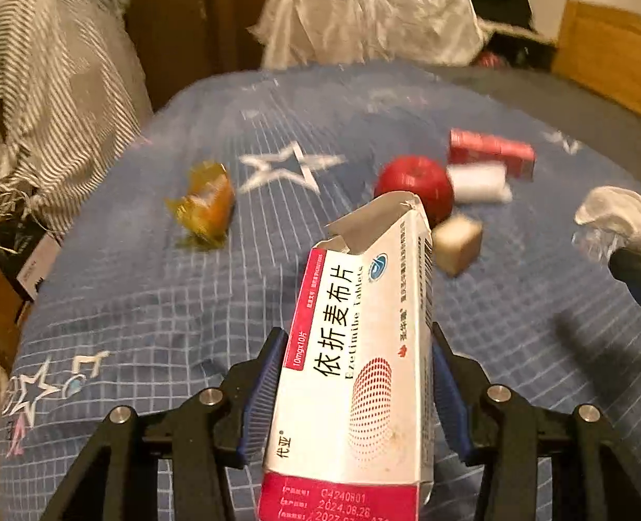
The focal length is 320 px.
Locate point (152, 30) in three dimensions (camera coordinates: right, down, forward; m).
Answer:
(-1.287, -1.640, 1.634)

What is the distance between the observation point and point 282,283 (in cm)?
24.7

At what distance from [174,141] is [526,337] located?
0.598m

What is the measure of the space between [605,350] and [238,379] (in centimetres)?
25.1

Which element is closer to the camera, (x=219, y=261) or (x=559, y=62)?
(x=219, y=261)

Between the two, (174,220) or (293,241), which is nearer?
(293,241)

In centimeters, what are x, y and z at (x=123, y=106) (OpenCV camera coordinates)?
(-98.7, -73.6, 120.9)

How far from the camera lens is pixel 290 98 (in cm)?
68.0

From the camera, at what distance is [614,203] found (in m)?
0.122

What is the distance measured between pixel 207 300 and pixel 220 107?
588 millimetres

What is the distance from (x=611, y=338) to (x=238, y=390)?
10.43 inches

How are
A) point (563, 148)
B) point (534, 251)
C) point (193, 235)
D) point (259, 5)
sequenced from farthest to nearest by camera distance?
point (259, 5) → point (563, 148) → point (193, 235) → point (534, 251)

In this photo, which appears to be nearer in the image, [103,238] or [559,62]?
[103,238]

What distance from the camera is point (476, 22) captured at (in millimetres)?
1098

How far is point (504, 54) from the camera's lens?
115.5 centimetres

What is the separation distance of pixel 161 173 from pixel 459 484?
0.492 m

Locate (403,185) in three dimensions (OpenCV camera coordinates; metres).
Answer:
(0.073, -0.067, 0.272)

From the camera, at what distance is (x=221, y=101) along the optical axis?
0.708 metres

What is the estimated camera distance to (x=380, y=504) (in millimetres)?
65

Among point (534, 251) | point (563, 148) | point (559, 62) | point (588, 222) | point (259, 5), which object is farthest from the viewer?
point (259, 5)

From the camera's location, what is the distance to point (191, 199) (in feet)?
0.928

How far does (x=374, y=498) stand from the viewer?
0.067 meters

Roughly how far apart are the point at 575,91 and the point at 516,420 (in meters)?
1.528
